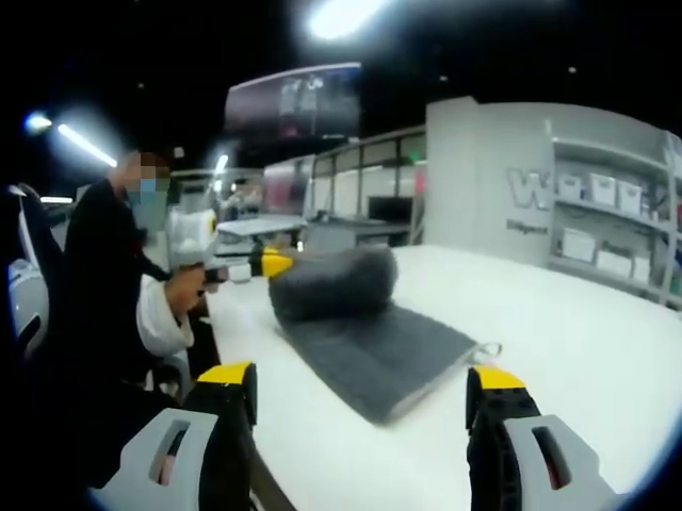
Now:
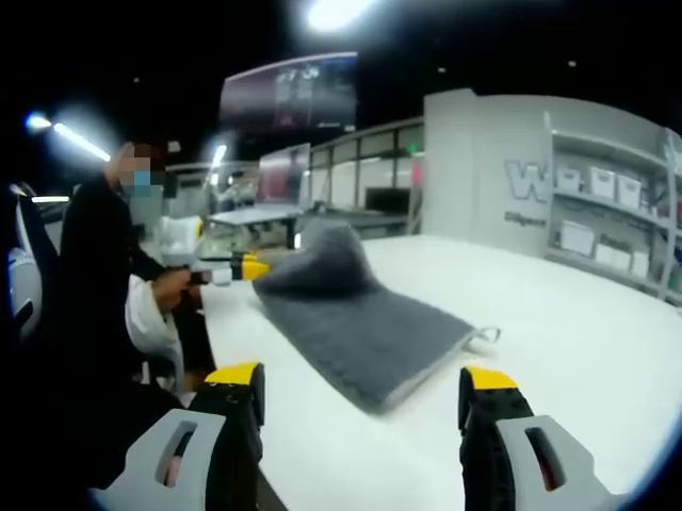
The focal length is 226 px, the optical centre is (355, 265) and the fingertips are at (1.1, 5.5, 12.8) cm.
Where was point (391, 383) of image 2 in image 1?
[396, 396]
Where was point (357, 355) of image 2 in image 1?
[364, 368]
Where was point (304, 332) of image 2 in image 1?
[313, 344]
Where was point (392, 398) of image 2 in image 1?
[397, 411]
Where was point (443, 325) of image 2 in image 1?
[446, 339]
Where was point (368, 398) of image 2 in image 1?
[374, 411]
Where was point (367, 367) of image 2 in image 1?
[373, 380]
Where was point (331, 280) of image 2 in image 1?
[339, 292]
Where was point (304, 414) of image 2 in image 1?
[313, 425]
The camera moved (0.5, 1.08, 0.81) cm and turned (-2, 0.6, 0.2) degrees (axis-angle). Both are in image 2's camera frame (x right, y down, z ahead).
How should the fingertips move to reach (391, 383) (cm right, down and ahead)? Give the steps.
In image 1: (396, 396)
Lens distortion: too large to triangulate
Depth: about 17.5 cm
Right of the camera: about 3.1 cm
Down from the camera: about 10.2 cm
Offset = (right, down, depth) - fingertips = (3.1, 10.2, 17.5) - (1.1, 5.5, 12.8) = (2.0, 4.7, 4.7) cm
If I closed now, would that point be between the fingertips? no
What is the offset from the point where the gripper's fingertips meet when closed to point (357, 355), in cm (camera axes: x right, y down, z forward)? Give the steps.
In image 1: (364, 368)
Lens distortion: small
With the camera's turn undone = (364, 368) rotated by (2, -0.6, -0.2) degrees = (362, 359)
Parallax in x = 362 - 357 = 5 px, too small to triangulate
Depth: about 21.8 cm
Right of the camera: about 0.2 cm
Down from the camera: about 9.1 cm
Offset = (right, down, depth) - fingertips = (0.2, 9.1, 21.8) - (1.1, 5.5, 12.8) = (-0.9, 3.6, 9.0) cm
If I closed now, would that point be between the fingertips? no
